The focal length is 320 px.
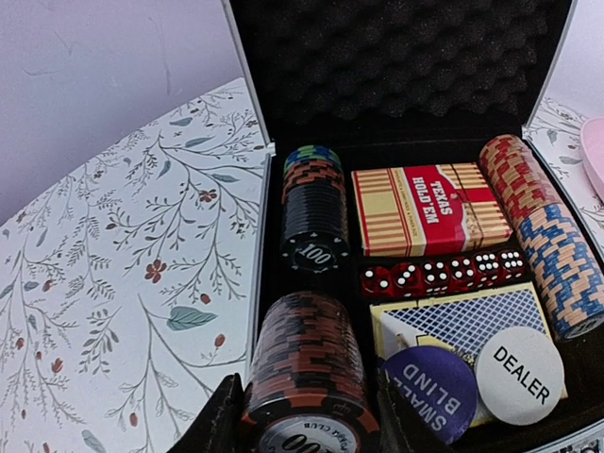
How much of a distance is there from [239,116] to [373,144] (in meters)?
0.181

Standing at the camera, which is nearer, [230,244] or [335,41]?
[335,41]

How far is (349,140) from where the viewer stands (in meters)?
0.213

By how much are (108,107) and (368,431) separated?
469mm

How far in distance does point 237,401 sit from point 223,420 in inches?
0.57

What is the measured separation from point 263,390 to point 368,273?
100mm

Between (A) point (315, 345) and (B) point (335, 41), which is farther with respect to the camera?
(B) point (335, 41)

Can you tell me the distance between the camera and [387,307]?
14.5 cm

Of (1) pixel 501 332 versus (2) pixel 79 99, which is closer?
(1) pixel 501 332

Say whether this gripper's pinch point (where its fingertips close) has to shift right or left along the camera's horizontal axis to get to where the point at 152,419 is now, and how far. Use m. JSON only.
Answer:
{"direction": "left", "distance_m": 0.084}

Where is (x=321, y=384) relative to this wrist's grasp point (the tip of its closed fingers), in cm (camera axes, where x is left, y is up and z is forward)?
(-0.3, 1.3, -2.0)

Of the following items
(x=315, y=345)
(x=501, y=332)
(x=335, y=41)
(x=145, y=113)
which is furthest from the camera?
(x=145, y=113)

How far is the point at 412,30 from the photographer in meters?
0.156

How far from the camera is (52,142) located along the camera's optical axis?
13.31 inches

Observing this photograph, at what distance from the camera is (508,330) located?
0.401 feet

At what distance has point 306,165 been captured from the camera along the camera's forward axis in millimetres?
192

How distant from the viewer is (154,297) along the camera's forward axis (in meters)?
0.194

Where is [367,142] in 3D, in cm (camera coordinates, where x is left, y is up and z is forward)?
(-4.4, 5.6, 21.2)

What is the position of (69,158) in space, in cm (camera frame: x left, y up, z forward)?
(33.0, 9.4, 36.6)

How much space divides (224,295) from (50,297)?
16.0cm

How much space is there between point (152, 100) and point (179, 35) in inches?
4.04

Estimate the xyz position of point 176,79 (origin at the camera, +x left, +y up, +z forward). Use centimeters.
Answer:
(18.7, 21.3, 41.5)

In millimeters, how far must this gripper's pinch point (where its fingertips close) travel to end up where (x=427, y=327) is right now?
69

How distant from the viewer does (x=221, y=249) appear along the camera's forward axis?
0.214 metres

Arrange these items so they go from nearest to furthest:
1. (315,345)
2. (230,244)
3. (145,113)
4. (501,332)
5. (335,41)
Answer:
1. (315,345)
2. (501,332)
3. (335,41)
4. (230,244)
5. (145,113)

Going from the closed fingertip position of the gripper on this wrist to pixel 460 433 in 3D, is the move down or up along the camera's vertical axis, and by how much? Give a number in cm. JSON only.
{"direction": "down", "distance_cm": 3.0}

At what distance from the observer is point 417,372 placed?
11.9 cm
